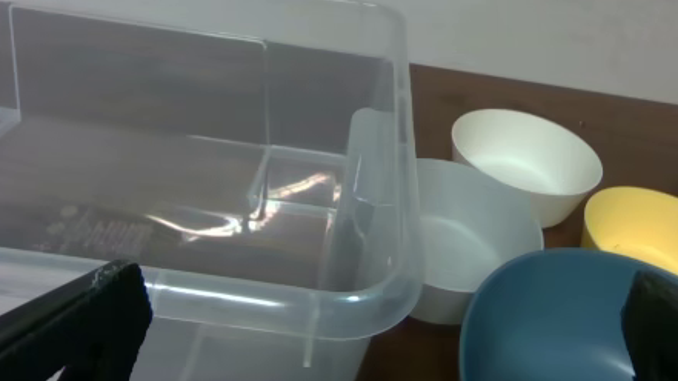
Q: If you subtract the horizontal image position of the yellow cup @ 648,226 from that of the white cup @ 511,143, measured from the left edge, is the result positive?
A: no
Q: If the camera were pointing due south, would the yellow cup @ 648,226 be east or west of the white cup @ 511,143?
A: west
Q: Does the part of the container @ 152,117 fall inside the left half of the frame?
A: yes
Q: Using top-left origin pixel coordinates, which of the white cup @ 511,143 or the yellow cup @ 648,226 has the maximum vertical coordinate?
A: the yellow cup
